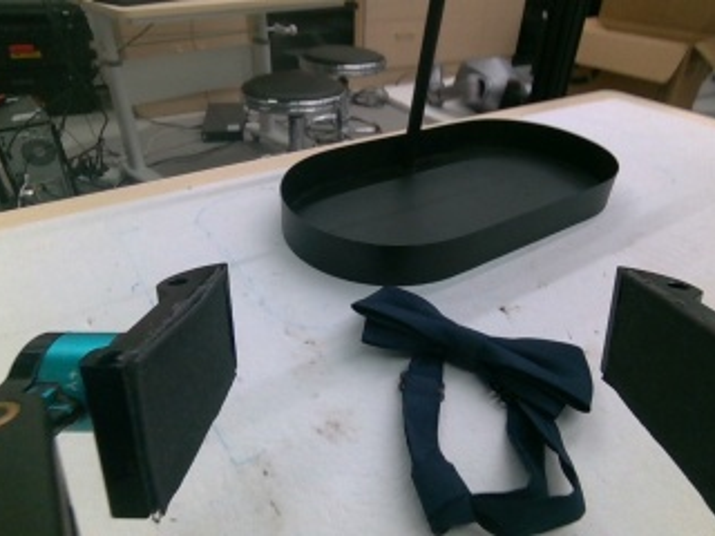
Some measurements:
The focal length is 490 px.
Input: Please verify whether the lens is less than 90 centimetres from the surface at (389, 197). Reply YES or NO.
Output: YES.
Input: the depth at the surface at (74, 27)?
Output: 222.4 centimetres or so.
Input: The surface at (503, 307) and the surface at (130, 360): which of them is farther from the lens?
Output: The surface at (503, 307).
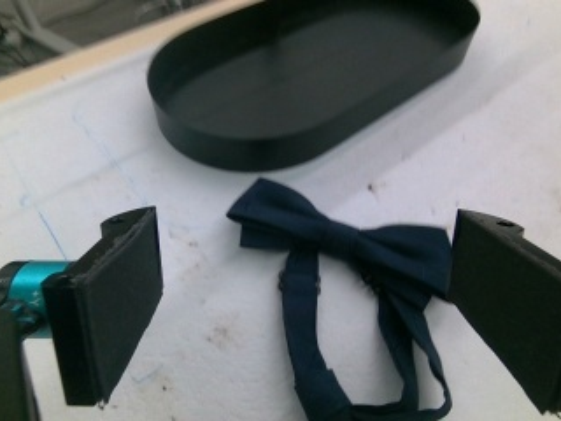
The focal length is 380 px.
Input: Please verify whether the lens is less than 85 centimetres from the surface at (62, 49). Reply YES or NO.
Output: NO.
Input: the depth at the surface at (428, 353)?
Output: 16.3 centimetres or so.
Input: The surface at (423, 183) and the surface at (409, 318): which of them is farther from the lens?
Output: The surface at (423, 183).
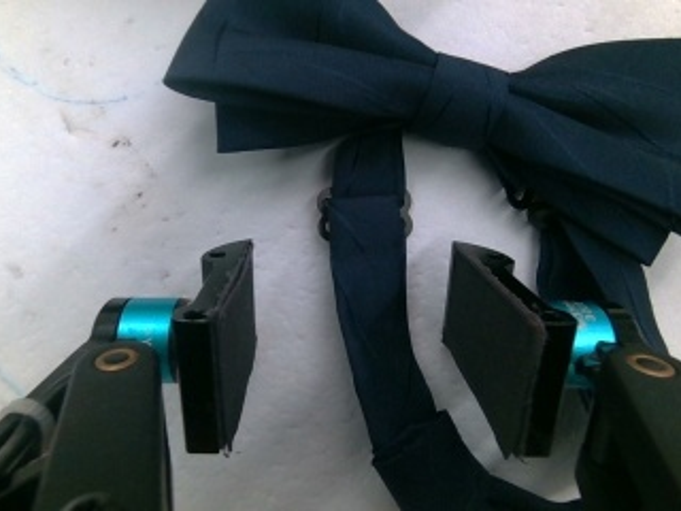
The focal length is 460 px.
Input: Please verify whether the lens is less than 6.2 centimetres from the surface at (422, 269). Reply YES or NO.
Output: NO.
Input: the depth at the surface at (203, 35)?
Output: 9.3 centimetres or so.
